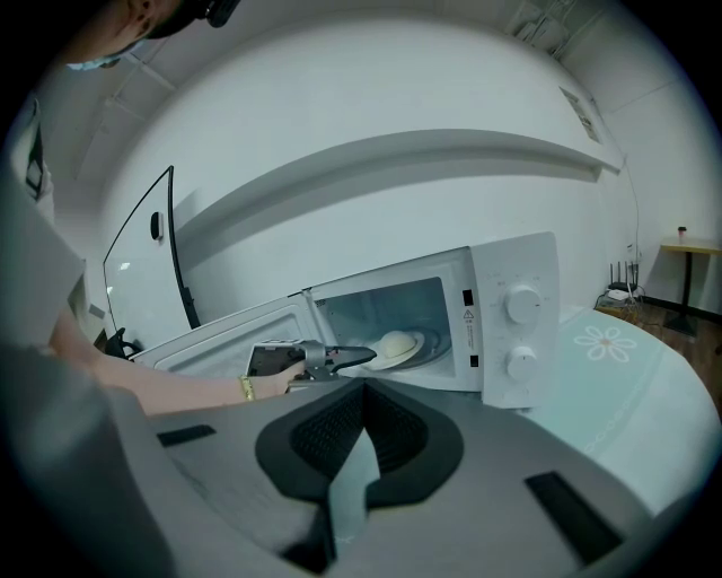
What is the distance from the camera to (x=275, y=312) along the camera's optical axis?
323mm

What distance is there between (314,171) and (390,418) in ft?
2.755

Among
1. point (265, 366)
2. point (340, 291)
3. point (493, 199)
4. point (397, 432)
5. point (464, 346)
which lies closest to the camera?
point (397, 432)

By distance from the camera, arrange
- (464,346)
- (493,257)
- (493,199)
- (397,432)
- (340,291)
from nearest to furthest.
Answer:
(397,432)
(493,257)
(464,346)
(340,291)
(493,199)

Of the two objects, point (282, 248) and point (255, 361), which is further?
point (282, 248)

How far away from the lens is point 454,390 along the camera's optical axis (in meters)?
0.258

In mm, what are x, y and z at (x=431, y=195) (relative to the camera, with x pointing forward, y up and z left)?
(689, 429, -313)

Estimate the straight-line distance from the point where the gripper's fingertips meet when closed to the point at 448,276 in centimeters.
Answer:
18.0

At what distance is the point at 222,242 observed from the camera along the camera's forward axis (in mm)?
731

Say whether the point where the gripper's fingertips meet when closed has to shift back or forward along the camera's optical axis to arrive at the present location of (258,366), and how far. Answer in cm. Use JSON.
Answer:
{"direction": "forward", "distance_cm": 9.5}

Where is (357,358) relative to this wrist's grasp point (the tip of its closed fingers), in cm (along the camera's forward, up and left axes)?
(14.8, -5.4, 0.2)

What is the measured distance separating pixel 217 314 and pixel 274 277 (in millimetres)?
456

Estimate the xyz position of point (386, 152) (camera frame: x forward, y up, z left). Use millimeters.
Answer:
(629, 603, -104)

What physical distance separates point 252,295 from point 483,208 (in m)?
1.223

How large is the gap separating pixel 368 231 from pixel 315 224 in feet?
0.785

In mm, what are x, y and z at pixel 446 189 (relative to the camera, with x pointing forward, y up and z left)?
(682, 471, -389)

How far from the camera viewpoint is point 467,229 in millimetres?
703

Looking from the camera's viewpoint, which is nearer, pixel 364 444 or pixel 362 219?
pixel 364 444

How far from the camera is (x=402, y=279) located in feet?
0.844

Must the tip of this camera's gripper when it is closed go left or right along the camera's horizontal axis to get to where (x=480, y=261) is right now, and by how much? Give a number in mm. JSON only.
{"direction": "right", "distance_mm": 137}

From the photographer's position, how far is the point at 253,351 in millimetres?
208

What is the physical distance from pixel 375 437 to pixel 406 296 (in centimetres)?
47.3

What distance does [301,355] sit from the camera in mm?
216

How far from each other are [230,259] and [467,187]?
4.049 feet

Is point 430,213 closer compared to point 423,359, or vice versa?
point 423,359

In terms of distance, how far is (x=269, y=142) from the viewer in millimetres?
522

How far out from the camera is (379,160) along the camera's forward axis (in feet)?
2.199
